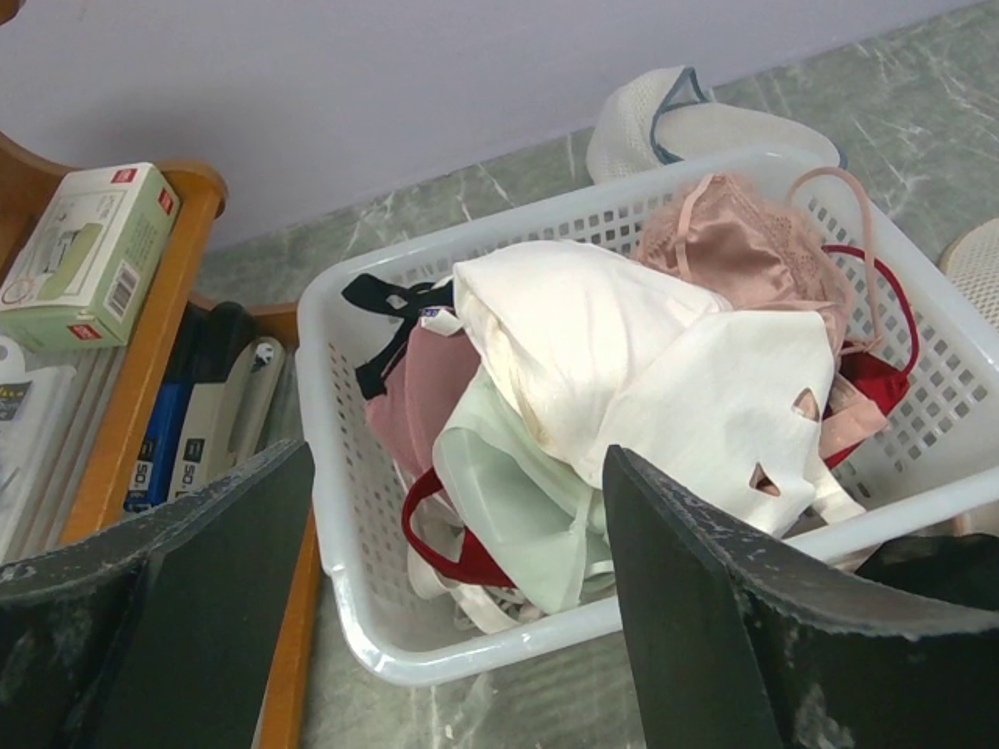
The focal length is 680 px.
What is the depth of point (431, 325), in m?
0.373
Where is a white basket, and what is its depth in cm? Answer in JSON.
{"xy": [970, 445], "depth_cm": 33.9}
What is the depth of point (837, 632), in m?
0.050
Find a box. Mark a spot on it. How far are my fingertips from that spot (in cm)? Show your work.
Where the fingertips would meet: pixel (456, 458), depth ≈ 14.9 cm
Box: pixel (74, 289), depth ≈ 33.1 cm
Ahead = object depth − fingertip depth = 33.1 − 14.9 = 18.2 cm
Right of the fingertips ≈ -19.7 cm
Down from the fingertips ≈ -6.2 cm
Total distance = √(ahead² + right² + down²) = √(18.2² + (-19.7)² + (-6.2)²) = 27.5 cm
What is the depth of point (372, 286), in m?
0.397
